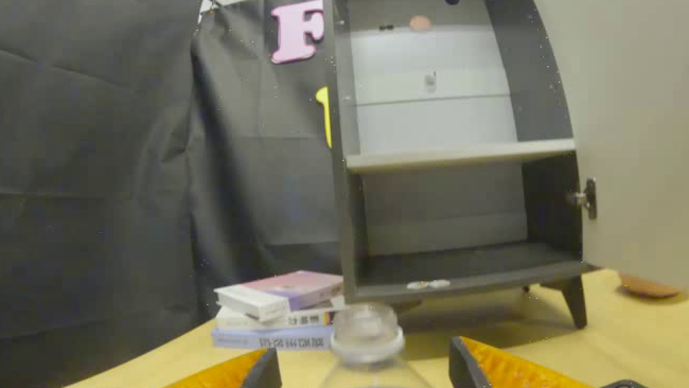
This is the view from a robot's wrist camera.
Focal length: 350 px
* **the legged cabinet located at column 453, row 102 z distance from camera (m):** 0.74
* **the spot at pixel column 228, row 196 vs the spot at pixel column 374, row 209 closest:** spot at pixel column 374, row 209
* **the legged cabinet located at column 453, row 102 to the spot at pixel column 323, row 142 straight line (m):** 0.51
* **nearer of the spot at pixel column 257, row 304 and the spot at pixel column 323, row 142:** spot at pixel column 257, row 304
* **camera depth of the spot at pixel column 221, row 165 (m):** 1.14
